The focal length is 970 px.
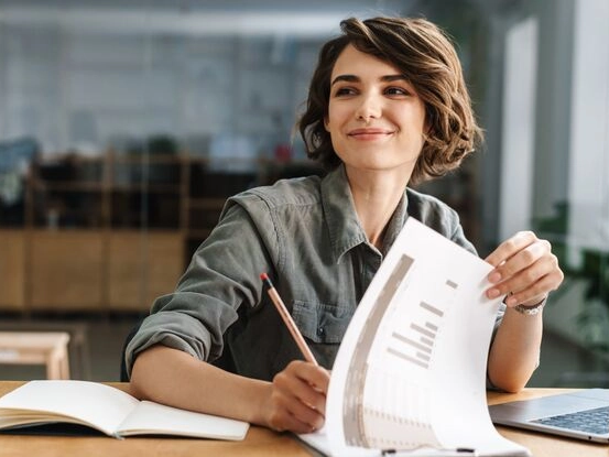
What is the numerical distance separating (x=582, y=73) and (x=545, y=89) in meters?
0.19

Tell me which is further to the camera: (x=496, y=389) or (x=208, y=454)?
(x=496, y=389)

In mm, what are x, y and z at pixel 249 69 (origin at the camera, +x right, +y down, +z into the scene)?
(-289, -833, 5119)

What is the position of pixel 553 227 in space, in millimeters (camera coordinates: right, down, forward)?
(1237, -5, 4858)

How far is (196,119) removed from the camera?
5152mm

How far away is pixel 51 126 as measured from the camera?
502 centimetres

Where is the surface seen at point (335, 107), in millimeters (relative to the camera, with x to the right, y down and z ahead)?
(52, -204, 1646)

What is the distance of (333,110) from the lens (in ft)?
5.43

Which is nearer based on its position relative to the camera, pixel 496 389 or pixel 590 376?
pixel 496 389

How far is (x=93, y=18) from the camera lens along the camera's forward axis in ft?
16.6

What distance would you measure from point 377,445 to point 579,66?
158 inches

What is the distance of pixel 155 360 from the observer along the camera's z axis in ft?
4.36

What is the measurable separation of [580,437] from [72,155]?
166 inches

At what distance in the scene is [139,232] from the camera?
17.1 ft

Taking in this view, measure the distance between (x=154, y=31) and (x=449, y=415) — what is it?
167 inches

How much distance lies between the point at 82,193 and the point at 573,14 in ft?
8.75

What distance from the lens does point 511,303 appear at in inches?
53.3

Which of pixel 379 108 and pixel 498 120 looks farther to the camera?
pixel 498 120

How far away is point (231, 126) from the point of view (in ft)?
16.9

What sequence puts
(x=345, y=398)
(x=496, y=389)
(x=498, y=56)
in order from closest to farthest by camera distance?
(x=345, y=398) < (x=496, y=389) < (x=498, y=56)

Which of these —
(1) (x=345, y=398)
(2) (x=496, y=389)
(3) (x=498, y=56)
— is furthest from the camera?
(3) (x=498, y=56)

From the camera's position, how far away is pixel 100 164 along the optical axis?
5.15m

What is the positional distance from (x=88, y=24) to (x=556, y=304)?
109 inches
